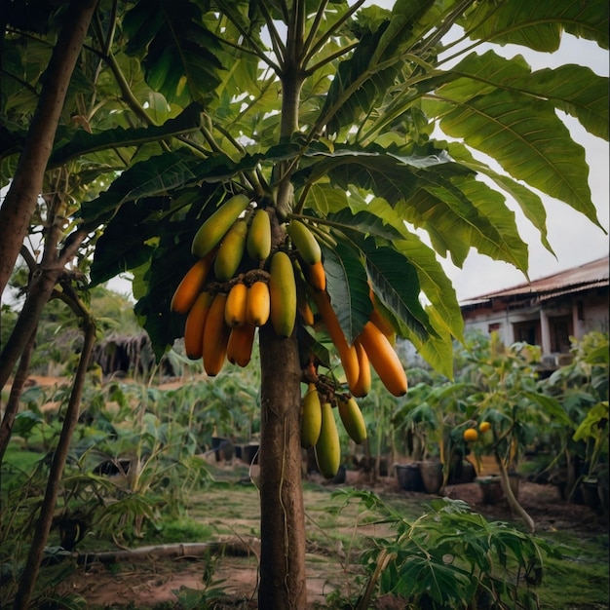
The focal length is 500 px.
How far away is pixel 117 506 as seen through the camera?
8.55ft

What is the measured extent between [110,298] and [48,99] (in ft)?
17.9

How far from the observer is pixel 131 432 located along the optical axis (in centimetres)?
430

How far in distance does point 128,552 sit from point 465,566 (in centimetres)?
159

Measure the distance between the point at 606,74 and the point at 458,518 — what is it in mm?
1318

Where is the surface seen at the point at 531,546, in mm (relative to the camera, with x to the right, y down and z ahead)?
(578, 616, 1286)

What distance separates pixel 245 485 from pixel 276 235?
201 inches

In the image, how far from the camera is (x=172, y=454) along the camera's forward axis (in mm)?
4477

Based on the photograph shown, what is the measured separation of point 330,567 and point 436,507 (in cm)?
105

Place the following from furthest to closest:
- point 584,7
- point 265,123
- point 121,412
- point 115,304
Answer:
point 115,304
point 121,412
point 265,123
point 584,7

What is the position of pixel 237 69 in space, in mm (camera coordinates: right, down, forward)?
(-281, -976, 2090)

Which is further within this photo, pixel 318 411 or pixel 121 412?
pixel 121 412

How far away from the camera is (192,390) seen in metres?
5.30

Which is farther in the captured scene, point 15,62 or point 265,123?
point 265,123

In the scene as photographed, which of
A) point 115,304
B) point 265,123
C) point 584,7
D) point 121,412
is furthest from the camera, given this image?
point 115,304

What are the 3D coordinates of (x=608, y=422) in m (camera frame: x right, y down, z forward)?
(1.92, 0.74, 3.19)

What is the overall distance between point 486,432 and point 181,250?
3.97 metres

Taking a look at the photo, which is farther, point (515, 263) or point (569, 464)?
point (569, 464)

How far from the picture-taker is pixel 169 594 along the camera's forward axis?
1.98m

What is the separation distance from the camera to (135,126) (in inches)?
82.5

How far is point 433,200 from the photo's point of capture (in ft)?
5.28

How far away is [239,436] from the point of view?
795cm

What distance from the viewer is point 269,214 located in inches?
56.6
